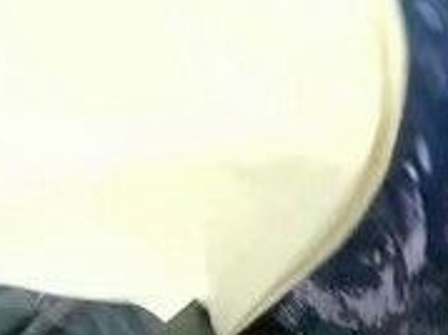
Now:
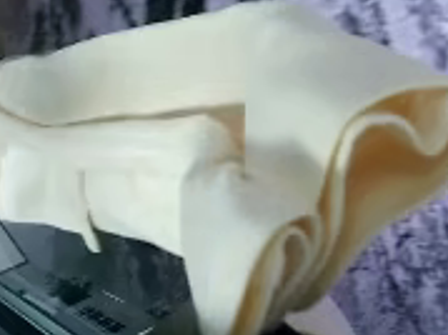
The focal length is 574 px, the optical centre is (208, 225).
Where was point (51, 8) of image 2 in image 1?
out of view
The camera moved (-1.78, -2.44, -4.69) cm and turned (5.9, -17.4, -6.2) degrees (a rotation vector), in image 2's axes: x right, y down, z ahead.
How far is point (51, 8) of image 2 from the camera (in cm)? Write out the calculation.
In image 1: out of view, so can't triangulate
Depth by eye ≈ 46.8 cm
